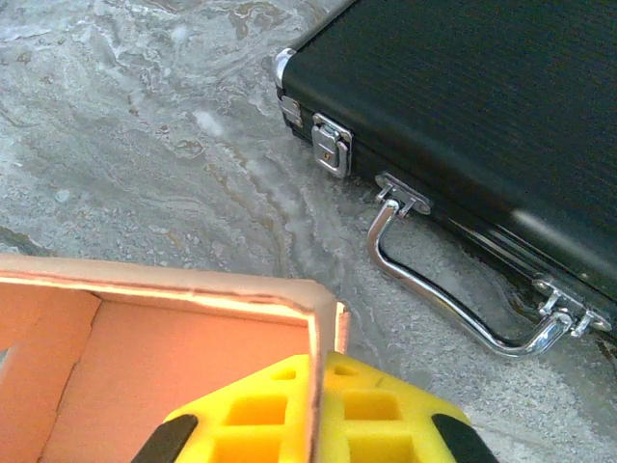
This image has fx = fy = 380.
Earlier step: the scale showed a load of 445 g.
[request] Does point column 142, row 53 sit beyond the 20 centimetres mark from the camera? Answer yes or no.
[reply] Yes.
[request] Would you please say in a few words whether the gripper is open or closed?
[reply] Closed on a thin edge
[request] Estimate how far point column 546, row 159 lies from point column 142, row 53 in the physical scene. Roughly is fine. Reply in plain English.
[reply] approx 32 centimetres
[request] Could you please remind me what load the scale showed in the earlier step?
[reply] It was 445 g
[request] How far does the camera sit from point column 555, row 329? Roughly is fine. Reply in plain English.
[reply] Approximately 17 centimetres.
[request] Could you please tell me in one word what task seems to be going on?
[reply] Grasping
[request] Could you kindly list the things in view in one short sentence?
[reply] There is an open cardboard box, a black case with a silver handle, and yellow gripper fingers on a grey marbled surface.
